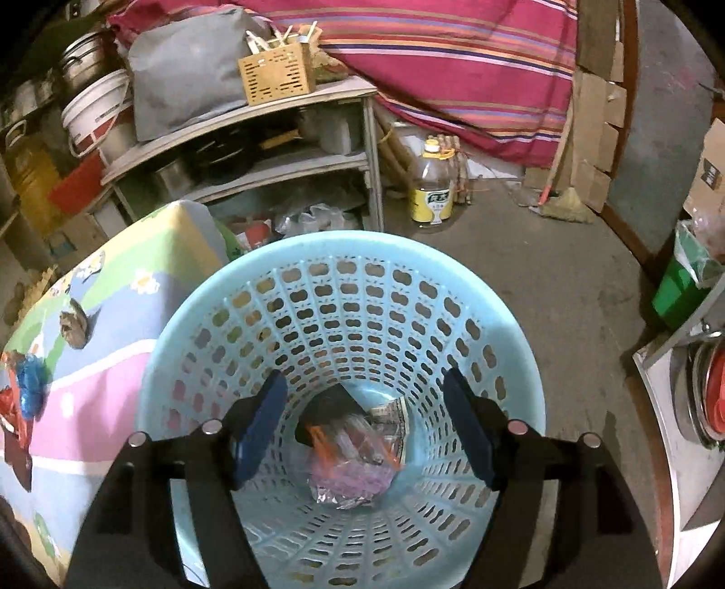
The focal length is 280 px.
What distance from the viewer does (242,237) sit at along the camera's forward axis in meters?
0.846

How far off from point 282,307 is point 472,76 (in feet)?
3.484

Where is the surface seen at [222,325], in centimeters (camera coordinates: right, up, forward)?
(-11.7, -2.4, 21.1)

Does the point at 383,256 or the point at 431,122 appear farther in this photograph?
the point at 431,122

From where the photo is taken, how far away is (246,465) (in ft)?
0.219

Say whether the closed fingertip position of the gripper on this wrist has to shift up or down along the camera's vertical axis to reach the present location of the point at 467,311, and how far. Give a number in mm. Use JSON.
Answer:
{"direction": "up", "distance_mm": 27}

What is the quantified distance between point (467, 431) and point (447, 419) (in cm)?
18.9

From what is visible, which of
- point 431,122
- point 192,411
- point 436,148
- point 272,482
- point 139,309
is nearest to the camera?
point 192,411

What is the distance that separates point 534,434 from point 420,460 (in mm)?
265

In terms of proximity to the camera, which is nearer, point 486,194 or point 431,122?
point 431,122

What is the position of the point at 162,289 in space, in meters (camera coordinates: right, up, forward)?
(-0.209, 0.009, 0.236)

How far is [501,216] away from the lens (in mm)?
1055

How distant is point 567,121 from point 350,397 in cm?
143.4

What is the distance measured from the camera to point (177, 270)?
274mm

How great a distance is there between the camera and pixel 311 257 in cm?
22.6

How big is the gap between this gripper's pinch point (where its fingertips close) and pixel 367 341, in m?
0.175

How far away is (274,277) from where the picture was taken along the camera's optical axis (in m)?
0.227

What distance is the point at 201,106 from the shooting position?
1.682ft

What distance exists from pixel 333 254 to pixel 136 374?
7.93 inches

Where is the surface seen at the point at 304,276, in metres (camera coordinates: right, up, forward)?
(-0.051, 0.018, 0.237)

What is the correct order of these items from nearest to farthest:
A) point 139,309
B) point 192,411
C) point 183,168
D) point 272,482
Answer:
point 192,411
point 139,309
point 272,482
point 183,168

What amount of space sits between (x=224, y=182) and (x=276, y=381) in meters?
0.773

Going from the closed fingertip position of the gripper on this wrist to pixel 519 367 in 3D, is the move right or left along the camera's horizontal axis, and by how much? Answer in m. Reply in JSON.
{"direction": "right", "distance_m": 0.090}

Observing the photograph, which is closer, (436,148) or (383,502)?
(383,502)

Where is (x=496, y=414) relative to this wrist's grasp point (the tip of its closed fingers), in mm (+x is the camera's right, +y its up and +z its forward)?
(44, -3, -49)

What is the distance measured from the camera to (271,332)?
0.853 ft

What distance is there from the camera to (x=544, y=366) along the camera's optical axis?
0.653m
